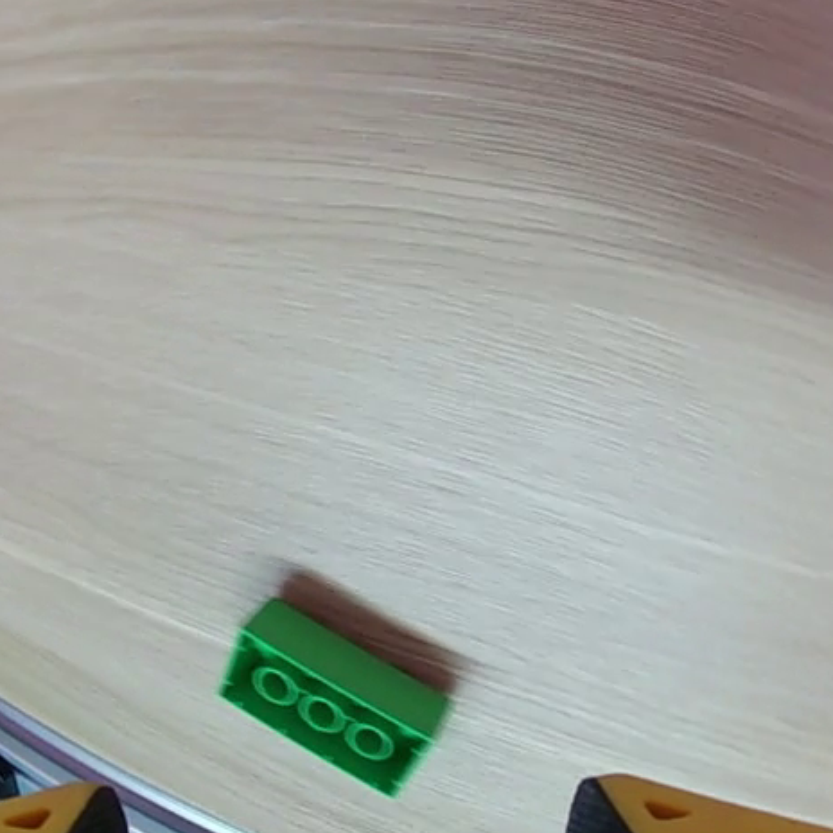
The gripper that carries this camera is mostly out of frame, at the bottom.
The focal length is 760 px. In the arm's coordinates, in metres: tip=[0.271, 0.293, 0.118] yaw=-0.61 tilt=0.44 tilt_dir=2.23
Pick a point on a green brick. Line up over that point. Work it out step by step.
Green brick: pixel (300, 677)
Where the gripper would land: (530, 505)
Error right in the picture ≈ -0.057 m
Error up in the picture ≈ -0.057 m
Picture right, in the arm's axes = (cos(yaw), sin(yaw)) = (cos(-0.61), sin(-0.61)) = (0.820, -0.573)
Picture up, in the arm's axes = (-sin(yaw), cos(yaw)) = (0.573, 0.820)
Move = error right × picture right + error up × picture up = -0.057 × (0.820, -0.573) + (-0.057) × (0.573, 0.820) = (-0.079, -0.014) m
New position = tip + move = (0.271, 0.293) + (-0.079, -0.014) = (0.192, 0.279) m
Length of the move = √((-0.079)² + (-0.014)²) = 0.080 m
Lined up before moving (within 0.02 m)? 0.080 ≥ 0.02, so no
